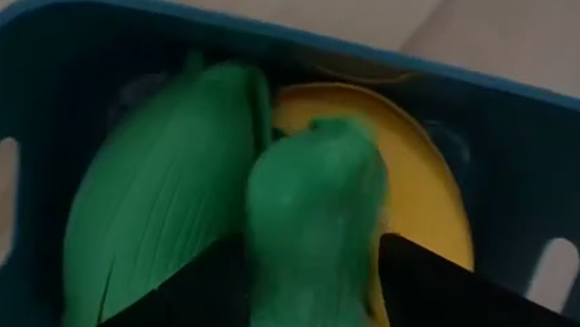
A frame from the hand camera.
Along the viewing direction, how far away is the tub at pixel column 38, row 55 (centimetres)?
9.7 centimetres
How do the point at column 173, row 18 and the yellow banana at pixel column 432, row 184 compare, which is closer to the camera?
the point at column 173, row 18
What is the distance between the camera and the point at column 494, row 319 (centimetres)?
6.4 centimetres
